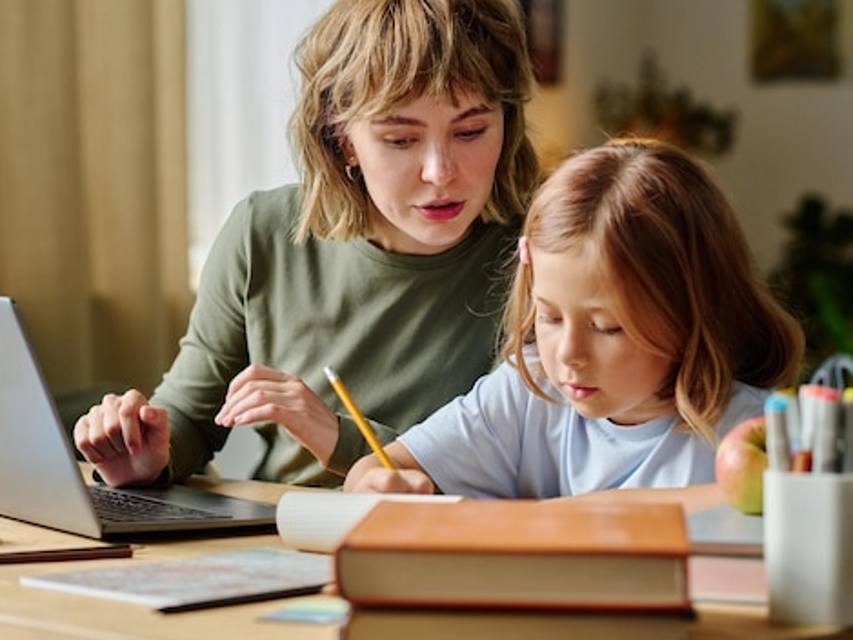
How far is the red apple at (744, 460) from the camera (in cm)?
210.8
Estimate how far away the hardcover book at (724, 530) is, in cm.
203.7
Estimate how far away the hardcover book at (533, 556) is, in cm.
176.3
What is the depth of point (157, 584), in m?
2.017
